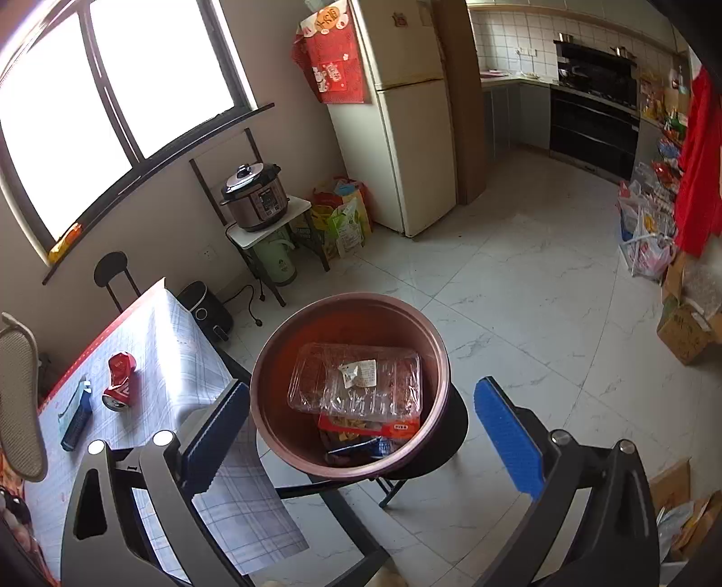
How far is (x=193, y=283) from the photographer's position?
136.7 centimetres

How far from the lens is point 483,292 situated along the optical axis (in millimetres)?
1211

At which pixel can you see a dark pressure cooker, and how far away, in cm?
(254, 198), 106.3 cm

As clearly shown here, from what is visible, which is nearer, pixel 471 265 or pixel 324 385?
pixel 324 385

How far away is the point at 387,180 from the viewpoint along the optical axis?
1350 millimetres

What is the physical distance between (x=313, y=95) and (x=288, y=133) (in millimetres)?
292

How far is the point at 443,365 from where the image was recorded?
12.07 inches

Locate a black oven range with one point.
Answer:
[595, 131]

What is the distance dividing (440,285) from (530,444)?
1.284 meters

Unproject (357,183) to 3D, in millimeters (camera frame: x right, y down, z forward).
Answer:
(-10, -683, 1530)

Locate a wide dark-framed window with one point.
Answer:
[104, 86]

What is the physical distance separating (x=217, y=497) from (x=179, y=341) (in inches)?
10.91

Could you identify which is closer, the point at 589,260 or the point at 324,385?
the point at 324,385

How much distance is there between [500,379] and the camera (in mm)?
926

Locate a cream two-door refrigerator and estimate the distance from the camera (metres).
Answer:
(406, 113), 1.066 metres

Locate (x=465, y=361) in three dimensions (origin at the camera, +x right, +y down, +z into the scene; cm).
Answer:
(41.4, 24.1, 101.7)

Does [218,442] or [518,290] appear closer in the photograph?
[218,442]

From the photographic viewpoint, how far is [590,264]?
3.716 feet

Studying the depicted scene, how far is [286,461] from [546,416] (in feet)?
3.112

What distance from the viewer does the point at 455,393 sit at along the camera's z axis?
52.8 cm

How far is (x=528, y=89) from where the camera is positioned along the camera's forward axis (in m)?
1.657
